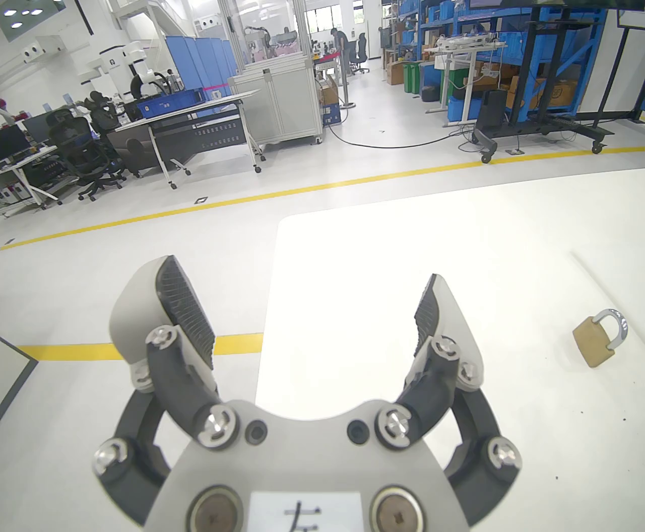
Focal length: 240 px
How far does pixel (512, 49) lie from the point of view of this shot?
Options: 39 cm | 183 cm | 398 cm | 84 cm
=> 183 cm
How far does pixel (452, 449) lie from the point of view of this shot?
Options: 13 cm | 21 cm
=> 21 cm
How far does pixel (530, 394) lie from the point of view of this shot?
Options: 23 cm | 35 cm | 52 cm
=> 23 cm
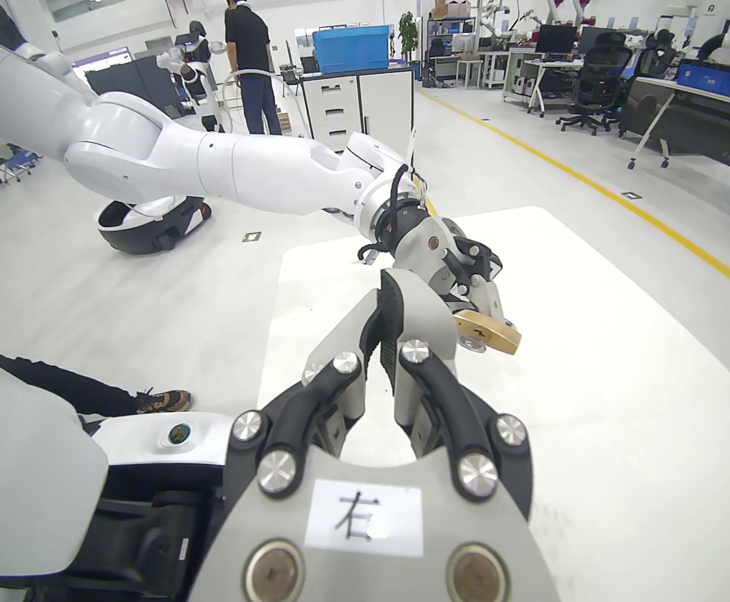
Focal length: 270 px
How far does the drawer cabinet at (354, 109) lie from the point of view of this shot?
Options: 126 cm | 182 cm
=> 182 cm
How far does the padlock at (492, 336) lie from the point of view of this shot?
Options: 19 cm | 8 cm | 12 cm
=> 19 cm
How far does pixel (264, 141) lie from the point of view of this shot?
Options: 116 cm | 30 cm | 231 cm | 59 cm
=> 30 cm
